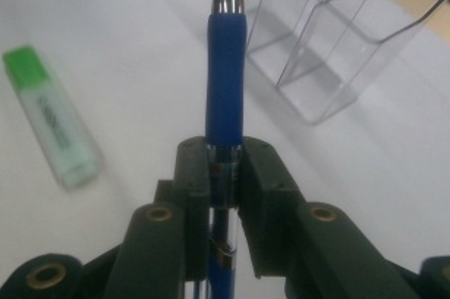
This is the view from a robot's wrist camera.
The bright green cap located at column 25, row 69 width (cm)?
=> Close to 2.2 cm.
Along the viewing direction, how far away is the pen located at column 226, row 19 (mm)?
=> 76 mm.
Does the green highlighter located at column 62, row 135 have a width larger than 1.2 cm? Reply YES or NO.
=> YES
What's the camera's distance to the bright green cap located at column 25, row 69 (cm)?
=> It's about 23.1 cm away.
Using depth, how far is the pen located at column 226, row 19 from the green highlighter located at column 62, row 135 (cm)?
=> Best guess: 16.2 cm.
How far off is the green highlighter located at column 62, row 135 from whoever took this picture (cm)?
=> It's roughly 20.6 cm from the lens.
